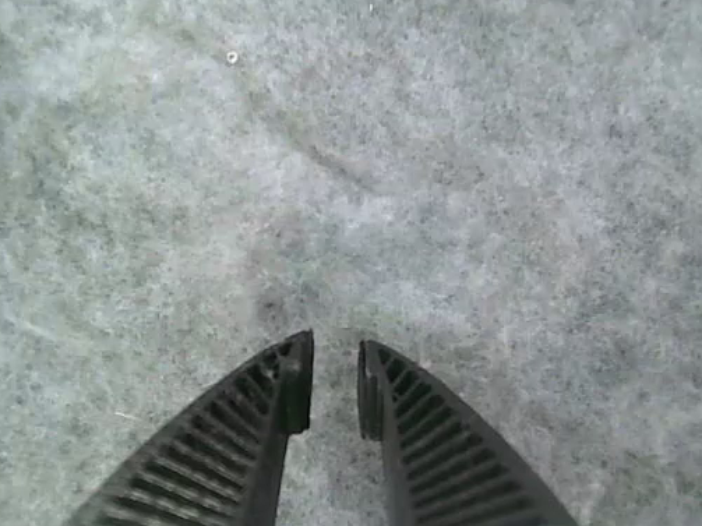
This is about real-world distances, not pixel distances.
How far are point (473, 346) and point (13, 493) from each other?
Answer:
About 10.4 centimeters.
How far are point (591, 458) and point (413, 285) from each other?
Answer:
About 5.4 centimeters.
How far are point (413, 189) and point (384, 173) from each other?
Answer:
About 0.8 centimeters.
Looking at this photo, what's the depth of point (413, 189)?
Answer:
Estimated at 14.4 centimeters.
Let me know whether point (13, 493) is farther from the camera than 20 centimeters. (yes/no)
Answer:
No.
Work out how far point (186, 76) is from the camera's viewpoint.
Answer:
14.8 centimeters or so.
